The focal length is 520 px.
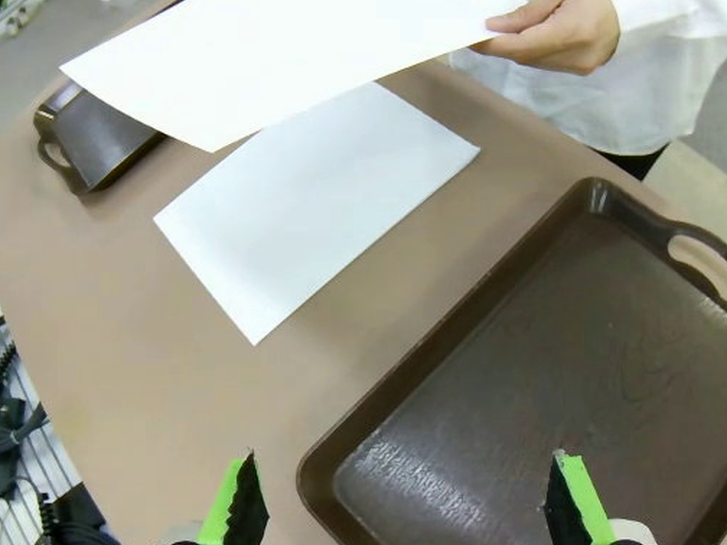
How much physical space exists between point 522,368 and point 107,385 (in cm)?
39.1

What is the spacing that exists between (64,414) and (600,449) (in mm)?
504

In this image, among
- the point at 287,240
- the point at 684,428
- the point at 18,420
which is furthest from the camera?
the point at 18,420

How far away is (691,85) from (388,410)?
499 millimetres

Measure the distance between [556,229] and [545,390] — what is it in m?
0.15

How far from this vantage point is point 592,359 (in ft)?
1.29

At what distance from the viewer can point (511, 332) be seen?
419 mm

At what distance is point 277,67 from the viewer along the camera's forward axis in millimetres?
328

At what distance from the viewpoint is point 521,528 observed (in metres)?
0.34

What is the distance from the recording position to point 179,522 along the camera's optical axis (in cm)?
39.1

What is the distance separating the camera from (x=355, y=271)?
47.7cm

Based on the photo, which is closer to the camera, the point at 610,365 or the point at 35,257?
the point at 610,365

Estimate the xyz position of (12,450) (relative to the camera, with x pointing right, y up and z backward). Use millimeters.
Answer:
(-506, -238, -590)

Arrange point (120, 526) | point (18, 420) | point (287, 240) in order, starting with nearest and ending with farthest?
point (120, 526) → point (287, 240) → point (18, 420)

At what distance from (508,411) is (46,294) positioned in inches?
20.36

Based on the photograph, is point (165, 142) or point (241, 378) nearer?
point (241, 378)

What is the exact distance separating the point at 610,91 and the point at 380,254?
1.119ft

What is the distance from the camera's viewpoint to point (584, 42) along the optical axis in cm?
31.7

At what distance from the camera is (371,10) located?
35.5cm

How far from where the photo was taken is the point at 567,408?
380mm

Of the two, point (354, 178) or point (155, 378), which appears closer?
point (155, 378)

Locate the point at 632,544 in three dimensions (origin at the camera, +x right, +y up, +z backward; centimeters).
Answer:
(5.4, -5.5, -8.5)

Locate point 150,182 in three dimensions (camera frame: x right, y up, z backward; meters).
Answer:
(-0.254, 0.110, -0.582)
